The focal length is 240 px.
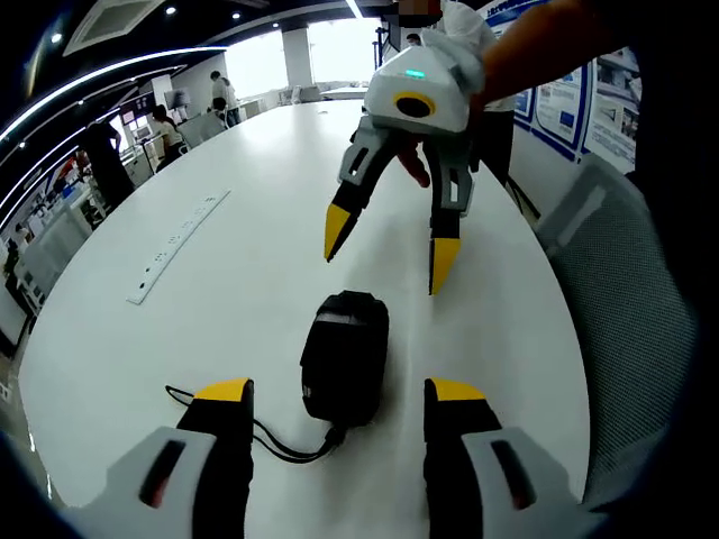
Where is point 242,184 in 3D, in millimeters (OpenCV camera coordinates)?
(-227, -188, 446)

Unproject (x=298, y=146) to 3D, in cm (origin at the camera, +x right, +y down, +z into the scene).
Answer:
(-14.5, -36.2, 60.2)

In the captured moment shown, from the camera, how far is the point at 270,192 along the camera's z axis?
1.327ft

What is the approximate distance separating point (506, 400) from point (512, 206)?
1.170 ft

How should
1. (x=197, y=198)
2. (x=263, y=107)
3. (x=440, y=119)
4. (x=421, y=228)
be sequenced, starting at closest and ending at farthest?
(x=440, y=119)
(x=421, y=228)
(x=197, y=198)
(x=263, y=107)

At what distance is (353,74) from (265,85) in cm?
202.7

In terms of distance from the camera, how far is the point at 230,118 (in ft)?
10.315

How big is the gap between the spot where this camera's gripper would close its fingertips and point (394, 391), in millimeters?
73

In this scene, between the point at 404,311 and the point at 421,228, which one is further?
the point at 421,228

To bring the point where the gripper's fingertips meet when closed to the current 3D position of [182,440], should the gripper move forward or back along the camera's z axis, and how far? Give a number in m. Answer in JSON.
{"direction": "back", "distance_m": 0.066}

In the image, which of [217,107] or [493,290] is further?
[217,107]

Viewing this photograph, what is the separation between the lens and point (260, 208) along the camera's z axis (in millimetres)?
367

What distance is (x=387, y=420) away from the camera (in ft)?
0.505

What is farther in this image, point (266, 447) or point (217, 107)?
point (217, 107)

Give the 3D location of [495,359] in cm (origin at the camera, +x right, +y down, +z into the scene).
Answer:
(13.5, 8.0, 17.7)

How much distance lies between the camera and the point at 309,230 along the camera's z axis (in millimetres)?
314

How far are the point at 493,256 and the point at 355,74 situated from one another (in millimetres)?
5395

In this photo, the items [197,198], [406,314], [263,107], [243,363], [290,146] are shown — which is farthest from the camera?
[263,107]

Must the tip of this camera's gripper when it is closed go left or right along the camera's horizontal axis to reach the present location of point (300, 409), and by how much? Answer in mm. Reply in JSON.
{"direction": "left", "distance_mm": 41}

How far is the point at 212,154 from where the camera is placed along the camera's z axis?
2.270 ft

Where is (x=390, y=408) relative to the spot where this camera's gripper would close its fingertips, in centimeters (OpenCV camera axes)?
(2.9, 4.6, 4.5)

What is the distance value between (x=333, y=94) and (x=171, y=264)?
315.8 cm

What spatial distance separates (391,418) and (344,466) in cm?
5.3

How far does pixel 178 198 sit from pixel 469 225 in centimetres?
62.2

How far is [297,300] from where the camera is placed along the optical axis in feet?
0.774

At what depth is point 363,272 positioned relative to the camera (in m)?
0.258

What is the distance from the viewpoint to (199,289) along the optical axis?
0.251 m
